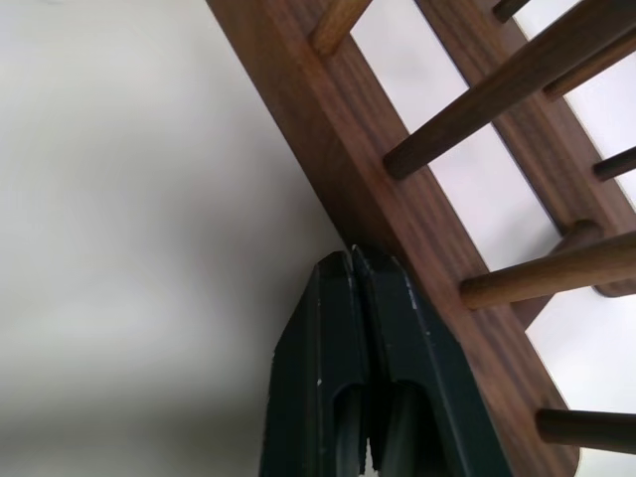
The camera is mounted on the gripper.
What depth would a depth sensor at the camera report for point (240, 300)?
A. 2.3 cm
B. 9.1 cm
C. 4.6 cm
B.
What depth would a depth sensor at the camera report for point (509, 199)?
A. 30.9 cm
B. 14.6 cm
B.
What depth would a depth sensor at the camera report for point (68, 199)?
A. 8.1 cm
B. 30.2 cm
C. 15.6 cm
A.
What depth would a depth sensor at the camera report for point (626, 419)?
A. 3.6 cm
B. 16.9 cm
C. 7.8 cm
D. 36.6 cm
C.
What depth would a depth sensor at the camera report for point (521, 215)?
A. 29.4 cm
B. 14.6 cm
B.
What depth would a depth sensor at the camera report for point (410, 289)?
A. 4.7 cm
B. 7.6 cm
C. 3.0 cm
D. 1.9 cm
B.
For the log: distance between point (626, 419) and point (410, 289)?
A. 9.6 cm
B. 17.7 cm
C. 5.2 cm
C.
